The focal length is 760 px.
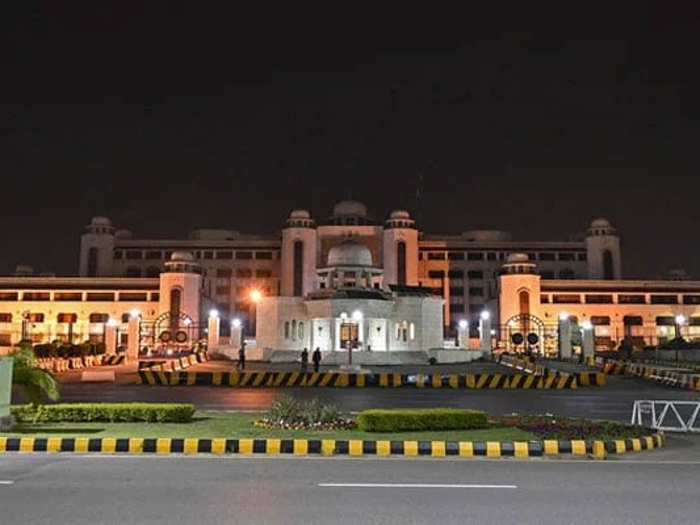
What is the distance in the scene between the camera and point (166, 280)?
79.7m

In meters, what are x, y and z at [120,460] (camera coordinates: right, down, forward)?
(-4.04, 3.48, 13.44)

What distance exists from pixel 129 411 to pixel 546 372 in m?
24.8

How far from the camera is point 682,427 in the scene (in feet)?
57.8

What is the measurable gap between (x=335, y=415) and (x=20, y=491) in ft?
26.2

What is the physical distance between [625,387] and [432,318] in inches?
1058

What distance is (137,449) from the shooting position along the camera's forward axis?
14.4m

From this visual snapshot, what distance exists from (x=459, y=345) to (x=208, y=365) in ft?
71.0

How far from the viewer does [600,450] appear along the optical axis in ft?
46.7

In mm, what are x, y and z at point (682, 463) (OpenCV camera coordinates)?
(5781, 3508, 13274)

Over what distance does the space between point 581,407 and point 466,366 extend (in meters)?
26.5

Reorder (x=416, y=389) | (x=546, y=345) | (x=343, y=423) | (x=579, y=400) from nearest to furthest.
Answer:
(x=343, y=423), (x=579, y=400), (x=416, y=389), (x=546, y=345)

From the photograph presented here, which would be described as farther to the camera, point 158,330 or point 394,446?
point 158,330

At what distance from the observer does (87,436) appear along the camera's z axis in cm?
1515

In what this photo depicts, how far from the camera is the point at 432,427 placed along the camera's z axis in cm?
1639

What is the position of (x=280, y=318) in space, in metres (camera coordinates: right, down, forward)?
(-5.23, 4.20, 57.39)

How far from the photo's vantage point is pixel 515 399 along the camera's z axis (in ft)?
89.6

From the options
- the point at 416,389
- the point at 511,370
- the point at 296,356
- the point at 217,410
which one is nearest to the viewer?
the point at 217,410

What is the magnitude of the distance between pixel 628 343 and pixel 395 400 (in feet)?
167

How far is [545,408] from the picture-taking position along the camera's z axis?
23765 mm

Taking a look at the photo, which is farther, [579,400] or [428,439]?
[579,400]

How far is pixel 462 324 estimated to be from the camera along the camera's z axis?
197 feet

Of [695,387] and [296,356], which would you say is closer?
[695,387]
